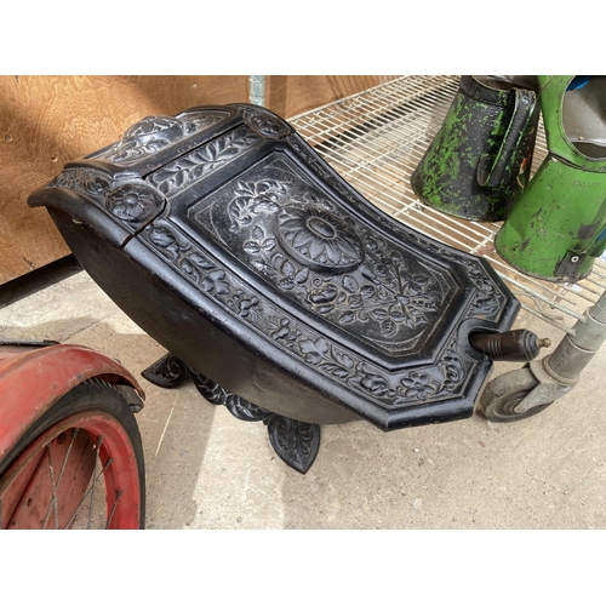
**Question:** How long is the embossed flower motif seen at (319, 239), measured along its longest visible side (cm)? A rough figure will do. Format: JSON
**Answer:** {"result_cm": 9}

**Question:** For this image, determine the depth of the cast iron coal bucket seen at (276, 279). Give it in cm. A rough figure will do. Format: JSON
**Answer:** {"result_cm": 61}

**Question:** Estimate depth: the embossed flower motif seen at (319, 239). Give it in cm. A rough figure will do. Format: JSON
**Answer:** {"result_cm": 63}

